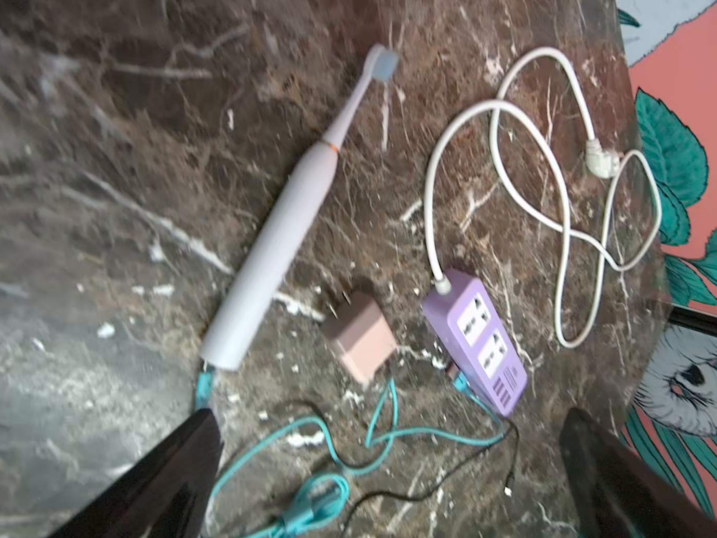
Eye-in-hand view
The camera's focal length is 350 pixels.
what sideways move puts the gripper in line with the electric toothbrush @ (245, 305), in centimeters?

8.0 centimeters left

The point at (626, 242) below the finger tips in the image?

No

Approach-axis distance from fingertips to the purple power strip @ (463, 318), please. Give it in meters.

Roughly 0.172 meters

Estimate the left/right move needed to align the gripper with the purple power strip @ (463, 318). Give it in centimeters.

6.6 centimeters right

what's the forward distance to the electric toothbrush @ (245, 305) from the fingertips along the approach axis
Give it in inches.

Roughly 3.8 inches

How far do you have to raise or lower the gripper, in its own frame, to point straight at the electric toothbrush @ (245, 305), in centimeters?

3.8 centimeters down

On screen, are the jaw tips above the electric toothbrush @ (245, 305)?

No

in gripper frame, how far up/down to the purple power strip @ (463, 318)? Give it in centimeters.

11.2 centimeters down

